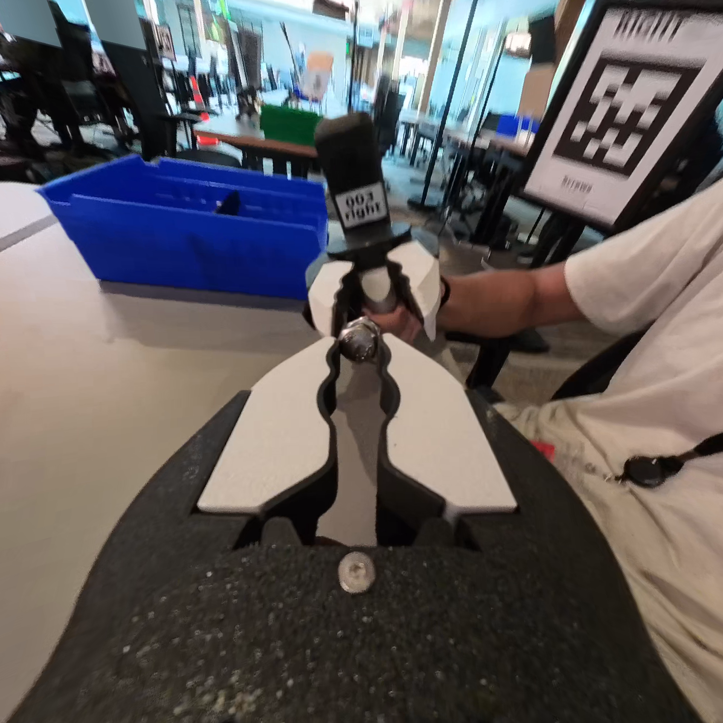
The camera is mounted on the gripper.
deeper of the blue bin seen at (188, 234) and the grey table seen at (78, 391): the blue bin
pixel (209, 66) observed depth: 457 cm
which farther pixel (521, 367) vs pixel (496, 267): pixel (496, 267)
pixel (60, 289)-pixel (164, 49) closer to camera: pixel (60, 289)
pixel (503, 194) depth value: 265 cm
direct distance the blue bin seen at (188, 234)–the grey table seen at (78, 391): 19 cm
pixel (209, 66) to pixel (521, 367) straight line: 622 cm
depth of pixel (283, 260): 37 cm
